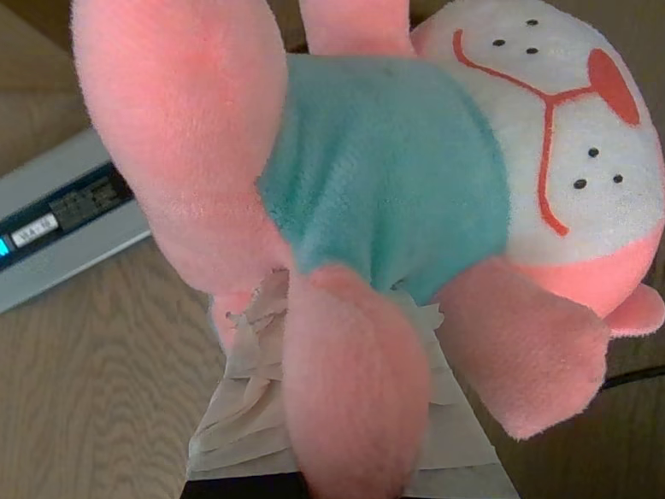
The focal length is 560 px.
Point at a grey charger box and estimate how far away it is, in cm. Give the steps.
Position in the image: (51, 219)
Endpoints: (14, 170), (72, 275)
Size in the image = √((72 - 14)² + (275 - 170)²) = 120 px
Physical size ≈ 10.3 cm
Distance from the camera = focal length × physical size / size in the image = 560 × 10.3 / 120 = 48.1 cm
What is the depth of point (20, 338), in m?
0.562
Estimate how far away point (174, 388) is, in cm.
56.7
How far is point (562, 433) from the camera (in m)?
0.562
